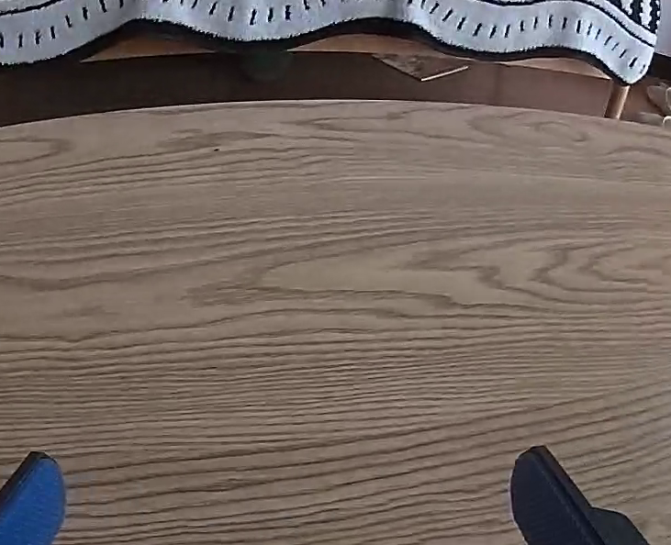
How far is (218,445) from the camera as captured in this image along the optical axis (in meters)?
0.225

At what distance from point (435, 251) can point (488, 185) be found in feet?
0.296

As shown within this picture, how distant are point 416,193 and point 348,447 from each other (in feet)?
0.628

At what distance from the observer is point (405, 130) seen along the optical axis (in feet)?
1.397

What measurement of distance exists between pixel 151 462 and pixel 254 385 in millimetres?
59

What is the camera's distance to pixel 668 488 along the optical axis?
22.8 centimetres

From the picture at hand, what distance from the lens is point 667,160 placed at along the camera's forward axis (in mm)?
468

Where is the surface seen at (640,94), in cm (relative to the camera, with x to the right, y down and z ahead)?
(112.4, -65.3, 177.0)

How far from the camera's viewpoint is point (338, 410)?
0.245 meters

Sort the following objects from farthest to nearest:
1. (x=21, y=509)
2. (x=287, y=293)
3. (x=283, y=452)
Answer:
(x=287, y=293) → (x=283, y=452) → (x=21, y=509)

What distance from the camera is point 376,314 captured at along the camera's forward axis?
0.947 feet

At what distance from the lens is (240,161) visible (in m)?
0.373

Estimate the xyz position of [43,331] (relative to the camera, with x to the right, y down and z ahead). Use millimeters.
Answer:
(-146, 29, 254)

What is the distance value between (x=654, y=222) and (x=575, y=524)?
1.246 ft

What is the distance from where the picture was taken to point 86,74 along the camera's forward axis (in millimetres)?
1359

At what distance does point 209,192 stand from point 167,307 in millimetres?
99

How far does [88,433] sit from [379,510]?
0.128m

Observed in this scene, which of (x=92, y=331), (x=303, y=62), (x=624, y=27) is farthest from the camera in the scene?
(x=303, y=62)

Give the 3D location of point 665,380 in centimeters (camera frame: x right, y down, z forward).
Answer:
(19.0, 5.9, 27.7)

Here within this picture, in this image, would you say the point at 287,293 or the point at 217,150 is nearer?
the point at 287,293

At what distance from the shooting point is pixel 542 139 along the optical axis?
1.469ft

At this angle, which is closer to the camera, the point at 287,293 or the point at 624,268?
the point at 287,293
